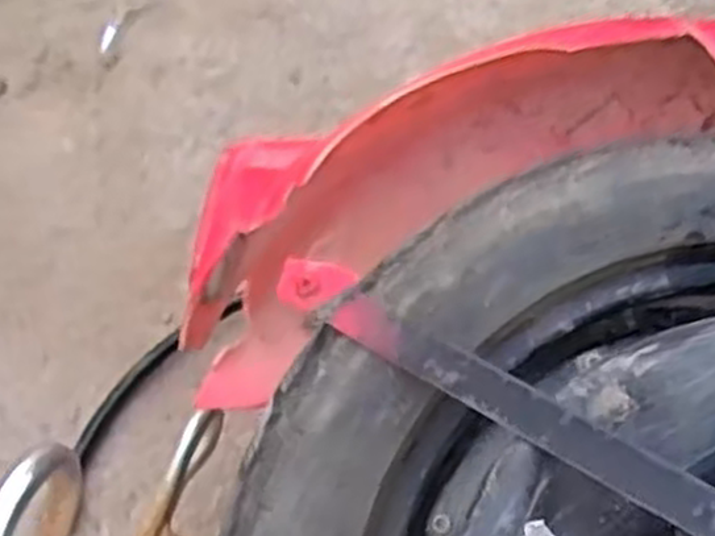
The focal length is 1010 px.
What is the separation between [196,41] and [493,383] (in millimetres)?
447

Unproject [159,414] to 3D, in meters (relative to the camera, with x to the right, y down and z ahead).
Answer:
(-0.113, 0.084, 0.581)

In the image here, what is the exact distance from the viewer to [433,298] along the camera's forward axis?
1.129ft

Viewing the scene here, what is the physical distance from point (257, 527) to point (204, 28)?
0.45 meters

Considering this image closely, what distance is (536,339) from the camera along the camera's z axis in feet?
1.15

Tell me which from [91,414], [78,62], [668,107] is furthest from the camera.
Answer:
[78,62]

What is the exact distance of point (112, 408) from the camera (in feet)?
1.91

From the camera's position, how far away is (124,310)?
605 mm

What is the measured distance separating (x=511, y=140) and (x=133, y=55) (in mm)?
331

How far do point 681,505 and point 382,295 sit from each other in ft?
0.39

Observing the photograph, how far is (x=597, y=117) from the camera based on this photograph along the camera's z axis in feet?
1.53

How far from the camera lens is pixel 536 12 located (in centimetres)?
71.2

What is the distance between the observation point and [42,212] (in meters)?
0.64

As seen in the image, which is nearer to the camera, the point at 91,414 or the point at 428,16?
the point at 91,414

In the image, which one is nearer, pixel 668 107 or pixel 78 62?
pixel 668 107

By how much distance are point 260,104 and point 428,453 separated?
15.20 inches

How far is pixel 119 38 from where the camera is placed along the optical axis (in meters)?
0.70

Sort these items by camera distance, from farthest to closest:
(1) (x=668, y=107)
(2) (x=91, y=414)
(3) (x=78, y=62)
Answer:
(3) (x=78, y=62), (2) (x=91, y=414), (1) (x=668, y=107)

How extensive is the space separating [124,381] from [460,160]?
0.804 feet

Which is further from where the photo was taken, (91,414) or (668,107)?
(91,414)

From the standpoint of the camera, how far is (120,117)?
673mm

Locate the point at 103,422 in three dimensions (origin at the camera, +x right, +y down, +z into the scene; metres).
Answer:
(-0.144, 0.088, 0.578)

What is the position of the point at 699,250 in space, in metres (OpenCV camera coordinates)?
(0.122, -0.006, 0.352)
